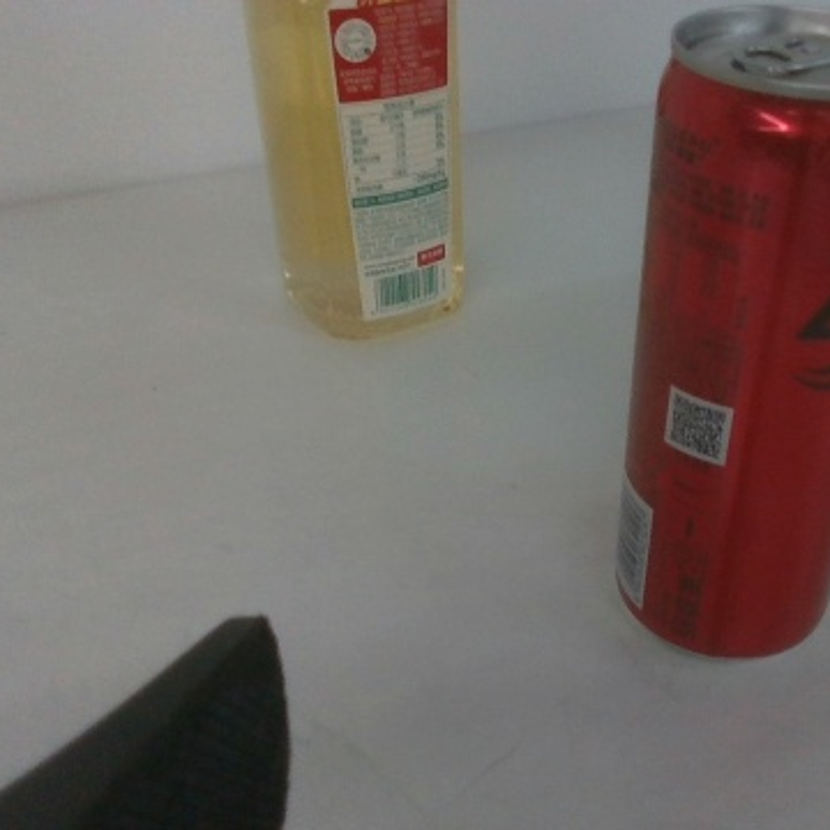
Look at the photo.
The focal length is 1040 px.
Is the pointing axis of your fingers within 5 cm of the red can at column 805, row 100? nope
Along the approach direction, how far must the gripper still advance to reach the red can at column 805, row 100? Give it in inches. 3.3 in
